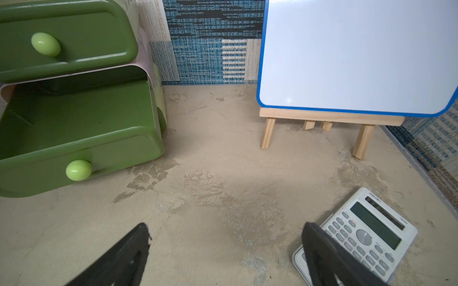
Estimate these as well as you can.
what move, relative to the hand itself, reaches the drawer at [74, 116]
Go 26.2 centimetres to the left, 0.1 centimetres up and 19.9 centimetres forward.
